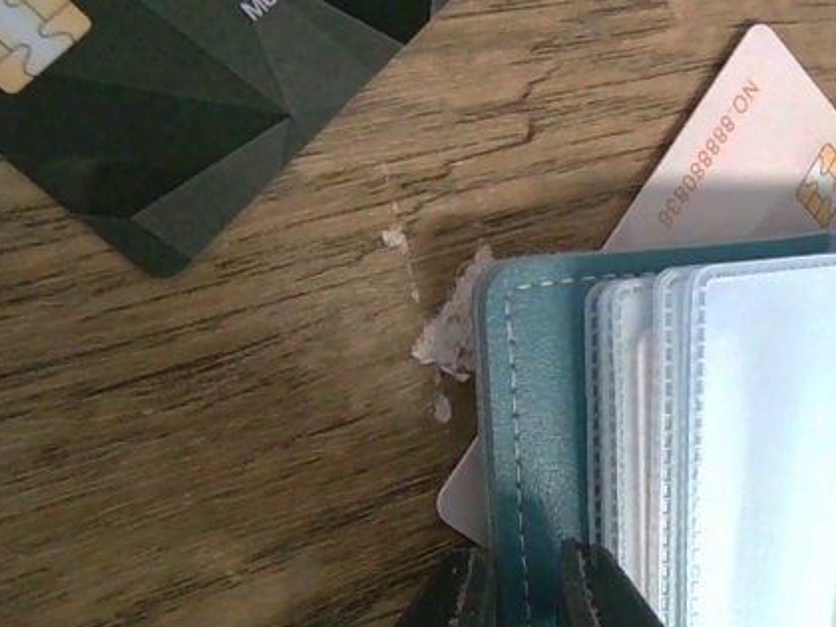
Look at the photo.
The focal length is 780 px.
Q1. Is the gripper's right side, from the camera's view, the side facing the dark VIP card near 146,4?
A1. no

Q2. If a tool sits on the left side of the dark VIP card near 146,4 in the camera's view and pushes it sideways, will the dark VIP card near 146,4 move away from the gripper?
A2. no

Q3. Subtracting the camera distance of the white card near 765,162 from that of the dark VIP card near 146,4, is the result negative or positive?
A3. negative

